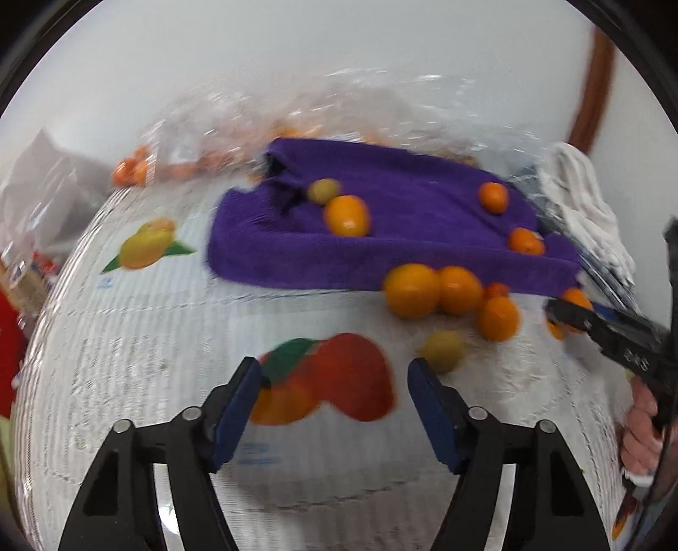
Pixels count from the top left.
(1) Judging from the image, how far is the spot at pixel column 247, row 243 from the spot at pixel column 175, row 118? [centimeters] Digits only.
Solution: 24.1
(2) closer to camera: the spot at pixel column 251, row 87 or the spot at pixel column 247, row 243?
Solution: spot at pixel column 247, row 243
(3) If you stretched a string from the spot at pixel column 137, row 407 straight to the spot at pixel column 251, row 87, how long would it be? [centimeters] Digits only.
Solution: 41.1
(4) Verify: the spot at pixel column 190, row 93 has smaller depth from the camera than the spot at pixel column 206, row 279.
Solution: no
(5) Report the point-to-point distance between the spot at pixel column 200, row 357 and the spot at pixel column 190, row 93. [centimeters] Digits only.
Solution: 32.1
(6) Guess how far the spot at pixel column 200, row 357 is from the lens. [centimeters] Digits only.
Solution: 12.6
